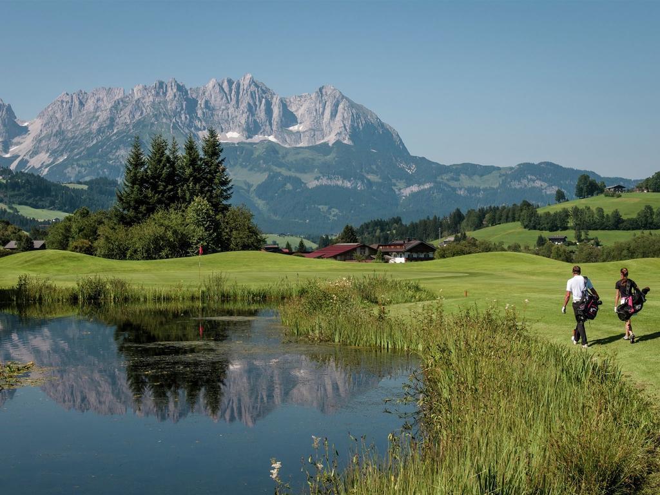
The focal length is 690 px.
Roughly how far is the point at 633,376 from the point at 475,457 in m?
10.3

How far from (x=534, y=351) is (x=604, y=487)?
848 cm

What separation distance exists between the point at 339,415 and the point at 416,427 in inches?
97.3

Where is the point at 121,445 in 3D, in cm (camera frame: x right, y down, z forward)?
(-515, 490, 1692)

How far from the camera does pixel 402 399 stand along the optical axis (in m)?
20.7

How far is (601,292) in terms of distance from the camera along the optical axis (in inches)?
1572

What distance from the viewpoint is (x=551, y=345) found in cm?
2172

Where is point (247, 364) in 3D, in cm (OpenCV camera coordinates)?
(-321, 453, 2655)

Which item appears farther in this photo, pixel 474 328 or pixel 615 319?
pixel 615 319

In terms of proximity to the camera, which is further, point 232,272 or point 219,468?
point 232,272

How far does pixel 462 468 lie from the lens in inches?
426

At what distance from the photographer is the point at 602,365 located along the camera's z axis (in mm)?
18219

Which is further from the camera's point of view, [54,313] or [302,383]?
[54,313]

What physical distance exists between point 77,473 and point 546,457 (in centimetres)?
991

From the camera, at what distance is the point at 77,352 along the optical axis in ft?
96.9

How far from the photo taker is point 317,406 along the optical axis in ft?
66.9

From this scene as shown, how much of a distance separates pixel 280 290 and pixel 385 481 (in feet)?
134

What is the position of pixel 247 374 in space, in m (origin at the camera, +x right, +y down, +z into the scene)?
(-2.98, 4.58, 24.64)

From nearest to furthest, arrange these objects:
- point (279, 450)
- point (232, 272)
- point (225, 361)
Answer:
point (279, 450) → point (225, 361) → point (232, 272)

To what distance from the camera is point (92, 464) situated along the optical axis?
15578mm

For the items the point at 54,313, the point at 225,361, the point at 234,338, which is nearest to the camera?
the point at 225,361

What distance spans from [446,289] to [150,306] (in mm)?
20751

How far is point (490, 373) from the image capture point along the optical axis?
16.3m
